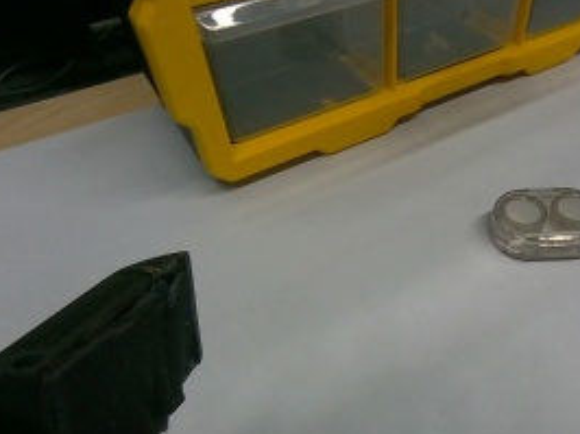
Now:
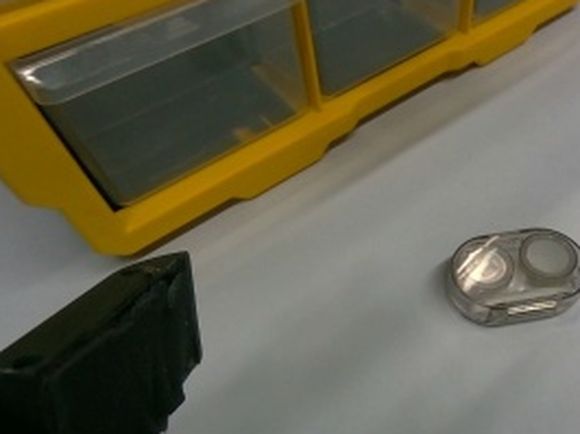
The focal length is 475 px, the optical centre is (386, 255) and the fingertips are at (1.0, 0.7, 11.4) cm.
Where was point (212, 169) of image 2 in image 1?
[304, 124]
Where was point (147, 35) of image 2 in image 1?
[284, 2]
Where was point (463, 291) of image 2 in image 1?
[502, 229]
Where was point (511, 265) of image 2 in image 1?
[544, 213]
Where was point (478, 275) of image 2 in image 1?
[516, 217]
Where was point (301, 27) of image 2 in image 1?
[390, 19]
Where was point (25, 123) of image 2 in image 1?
[191, 53]
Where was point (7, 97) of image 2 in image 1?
[186, 31]
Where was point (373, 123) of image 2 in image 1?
[434, 109]
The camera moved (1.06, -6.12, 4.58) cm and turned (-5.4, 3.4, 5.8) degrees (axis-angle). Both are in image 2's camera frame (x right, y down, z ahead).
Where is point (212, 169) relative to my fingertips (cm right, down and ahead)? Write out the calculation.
Same point in image 1: (304, 124)
Lens distortion: small
With the camera's turn undone = (304, 124) rotated by (5.4, -3.4, -5.8) degrees = (256, 83)
Shift in y = 83 - 169 = -86 px
Pixels from centre = 83 - 255 = -172 px
Depth = (focal length × move down - pixels from centre × move ahead) / shift = (475 × (-6.12) - (-172) × 4.58) / (-86) = (-2907 - (-787.76)) / (-86) = -2119.24 / (-86) = 24.6 cm
Right of the camera = (x - centre x) × depth / focal length = (212 - 386) × 24.6 / 475 = -9.0 cm
Down from the camera = (y - centre y) × depth / focal length = (169 - 255) × 24.6 / 475 = -4.5 cm
Offset = (right, down, depth) - fingertips = (-9.0, -4.5, 24.6) - (1.0, 0.7, 11.4) = (-10.0, -5.2, 13.2) cm
Between the fingers? no
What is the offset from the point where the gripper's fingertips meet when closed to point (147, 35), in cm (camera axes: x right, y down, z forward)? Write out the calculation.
Same point in image 1: (284, 2)
Lens distortion: small
With the camera's turn undone = (284, 2) rotated by (5.4, -3.4, -5.8) degrees = (218, -49)
Shift in y = -49 - 35 = -84 px
Pixels from centre = -49 - 255 = -304 px
Depth = (focal length × move down - pixels from centre × move ahead) / shift = (475 × (-6.12) - (-304) × 4.58) / (-84) = (-2907 - (-1392.32)) / (-84) = -1514.68 / (-84) = 18.0 cm
Right of the camera = (x - centre x) × depth / focal length = (147 - 386) × 18.0 / 475 = -9.1 cm
Down from the camera = (y - centre y) × depth / focal length = (35 - 255) × 18.0 / 475 = -8.3 cm
Offset = (right, down, depth) - fingertips = (-9.1, -8.3, 18.0) - (1.0, 0.7, 11.4) = (-10.1, -9.0, 6.6) cm
Between the fingers? no
